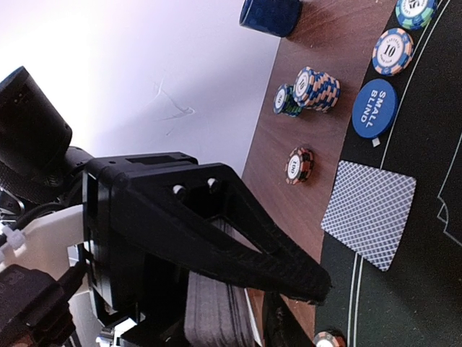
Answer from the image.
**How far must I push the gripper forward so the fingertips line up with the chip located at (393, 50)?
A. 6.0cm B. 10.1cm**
B.

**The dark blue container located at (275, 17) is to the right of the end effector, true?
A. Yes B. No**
A.

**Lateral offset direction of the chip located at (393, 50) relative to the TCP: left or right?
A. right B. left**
A.

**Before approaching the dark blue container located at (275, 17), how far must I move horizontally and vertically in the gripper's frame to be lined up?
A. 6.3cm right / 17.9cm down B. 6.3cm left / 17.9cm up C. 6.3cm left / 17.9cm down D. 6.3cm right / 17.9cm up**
D.

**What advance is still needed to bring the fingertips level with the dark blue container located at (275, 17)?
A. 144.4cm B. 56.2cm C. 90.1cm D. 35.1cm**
D.

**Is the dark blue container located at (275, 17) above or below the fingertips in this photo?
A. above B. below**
A.

